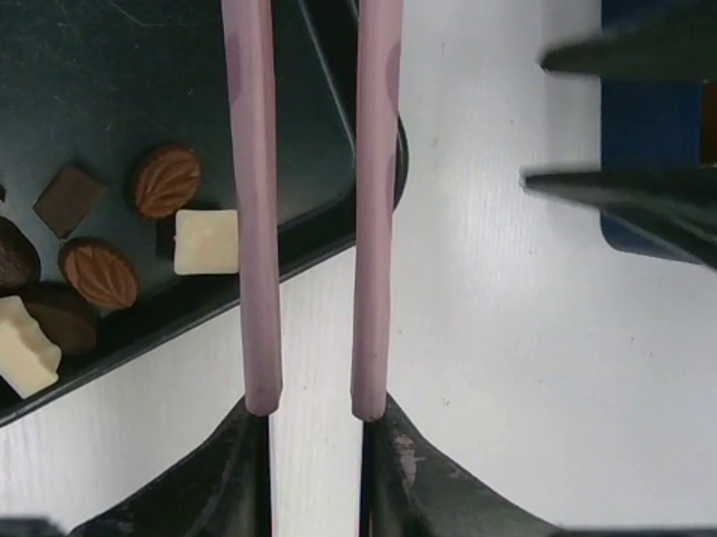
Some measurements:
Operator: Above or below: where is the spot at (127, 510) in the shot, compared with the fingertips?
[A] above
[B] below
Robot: [B]
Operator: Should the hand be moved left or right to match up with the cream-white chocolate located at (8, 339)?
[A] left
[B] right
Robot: [A]
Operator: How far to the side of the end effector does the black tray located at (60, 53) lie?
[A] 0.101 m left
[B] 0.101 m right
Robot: [A]
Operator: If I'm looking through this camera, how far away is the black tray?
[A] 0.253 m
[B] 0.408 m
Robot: [A]
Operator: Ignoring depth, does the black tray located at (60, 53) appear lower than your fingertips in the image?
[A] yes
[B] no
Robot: [B]
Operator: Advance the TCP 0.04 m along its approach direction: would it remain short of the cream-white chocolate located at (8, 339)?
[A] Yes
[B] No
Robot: [A]
